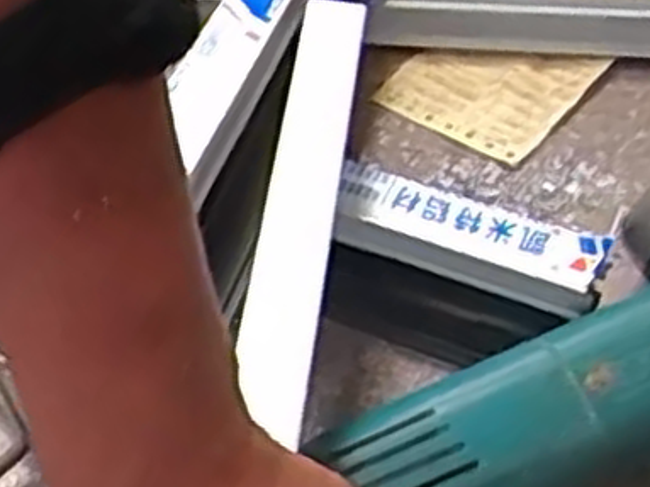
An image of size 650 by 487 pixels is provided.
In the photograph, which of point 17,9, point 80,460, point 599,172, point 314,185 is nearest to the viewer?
point 17,9

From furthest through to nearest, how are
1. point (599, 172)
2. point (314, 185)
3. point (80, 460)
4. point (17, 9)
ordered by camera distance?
point (599, 172) > point (314, 185) > point (80, 460) > point (17, 9)

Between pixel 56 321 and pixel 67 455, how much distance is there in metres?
0.033

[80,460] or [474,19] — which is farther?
[474,19]

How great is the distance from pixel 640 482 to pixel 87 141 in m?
0.302

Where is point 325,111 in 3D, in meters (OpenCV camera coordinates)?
(0.000, -0.052, 0.464)

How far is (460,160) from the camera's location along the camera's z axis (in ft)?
1.899

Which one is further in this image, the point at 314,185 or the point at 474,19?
the point at 474,19

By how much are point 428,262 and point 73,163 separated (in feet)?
0.861

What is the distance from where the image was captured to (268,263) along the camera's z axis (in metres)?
0.473

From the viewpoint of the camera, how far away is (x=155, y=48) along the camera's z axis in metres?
0.244

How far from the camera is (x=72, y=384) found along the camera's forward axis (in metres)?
0.254

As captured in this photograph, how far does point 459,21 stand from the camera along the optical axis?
0.618m

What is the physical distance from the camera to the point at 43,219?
244 millimetres

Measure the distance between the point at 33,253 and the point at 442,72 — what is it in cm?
40.1

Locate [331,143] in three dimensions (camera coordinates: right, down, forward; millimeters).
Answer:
(3, -40, 465)

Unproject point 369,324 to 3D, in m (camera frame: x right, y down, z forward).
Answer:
(0.019, 0.035, 0.509)

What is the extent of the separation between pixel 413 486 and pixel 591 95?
26.4 cm

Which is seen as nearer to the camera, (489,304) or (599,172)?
(489,304)

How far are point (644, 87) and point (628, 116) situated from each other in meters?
0.021

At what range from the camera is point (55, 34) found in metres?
0.236

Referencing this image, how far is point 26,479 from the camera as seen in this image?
467 mm

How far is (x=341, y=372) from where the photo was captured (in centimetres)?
49.7
